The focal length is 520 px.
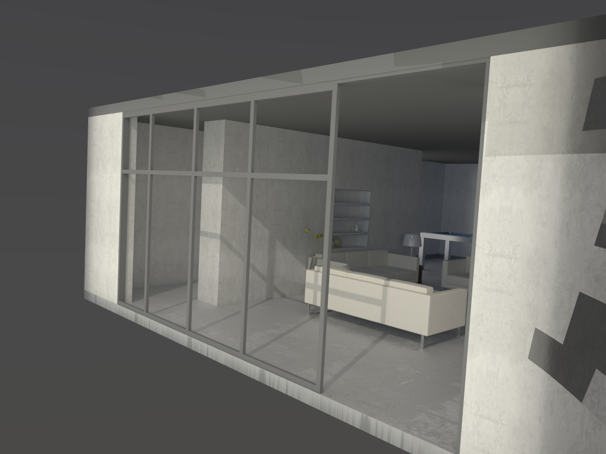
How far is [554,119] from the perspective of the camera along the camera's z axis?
9.51 ft

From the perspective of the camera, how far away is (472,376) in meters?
3.27

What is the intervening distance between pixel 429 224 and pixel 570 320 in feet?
35.5

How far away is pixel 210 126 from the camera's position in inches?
282

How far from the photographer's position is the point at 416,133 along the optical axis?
7310 millimetres

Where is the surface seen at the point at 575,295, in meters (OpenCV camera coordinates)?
(1.47, 0.37, 2.83)

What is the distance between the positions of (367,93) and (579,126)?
2.07m

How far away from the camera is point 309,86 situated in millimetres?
4279

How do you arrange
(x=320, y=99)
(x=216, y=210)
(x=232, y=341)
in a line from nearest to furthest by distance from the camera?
1. (x=320, y=99)
2. (x=232, y=341)
3. (x=216, y=210)

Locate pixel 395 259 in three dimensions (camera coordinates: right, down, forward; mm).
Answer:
(1609, 564, 9179)

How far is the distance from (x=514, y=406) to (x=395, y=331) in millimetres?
3194

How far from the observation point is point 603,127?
8.93 ft

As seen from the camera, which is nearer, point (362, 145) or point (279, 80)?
point (279, 80)

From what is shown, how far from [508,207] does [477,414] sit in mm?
1295

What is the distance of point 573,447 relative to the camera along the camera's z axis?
2.85 meters

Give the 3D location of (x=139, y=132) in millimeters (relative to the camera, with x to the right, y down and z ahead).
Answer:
(-2443, -1418, 7834)

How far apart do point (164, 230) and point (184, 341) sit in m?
2.96

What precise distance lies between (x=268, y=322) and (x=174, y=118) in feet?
9.95

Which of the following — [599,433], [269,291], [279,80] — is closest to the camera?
[599,433]

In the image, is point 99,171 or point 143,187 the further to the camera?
point 143,187

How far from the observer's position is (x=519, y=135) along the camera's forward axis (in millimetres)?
3038

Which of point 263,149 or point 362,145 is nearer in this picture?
point 263,149

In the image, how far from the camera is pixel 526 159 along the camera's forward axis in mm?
3009
